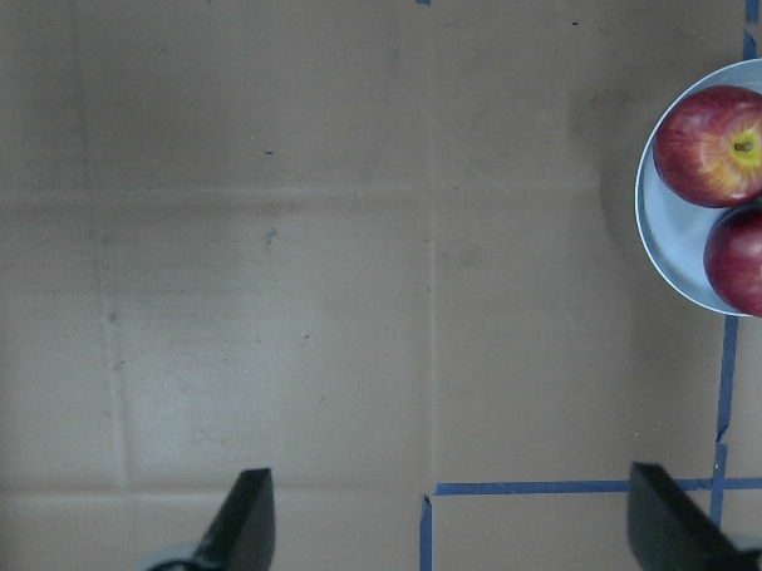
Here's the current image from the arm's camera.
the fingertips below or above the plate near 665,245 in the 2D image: below
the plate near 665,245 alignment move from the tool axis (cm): right: 18.1 / up: 4.9
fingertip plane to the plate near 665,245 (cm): 28.3
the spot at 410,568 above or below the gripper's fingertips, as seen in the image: below
